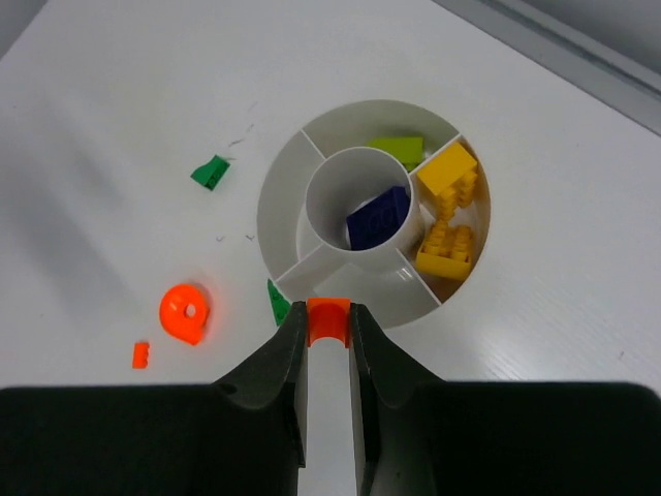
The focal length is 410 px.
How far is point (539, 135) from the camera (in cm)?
32.1
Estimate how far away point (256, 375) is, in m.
0.082
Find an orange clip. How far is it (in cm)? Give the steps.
Location: (184, 309)
Endpoints: (177, 337), (190, 284)
Size in the image = √((190 − 177)² + (337 − 284)²) = 55 px
True size ≈ 4.8 cm
Distance = focal length × true size ÷ size in the image = 410 × 4.8 ÷ 55 = 35.8 cm
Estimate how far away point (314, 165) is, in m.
0.311
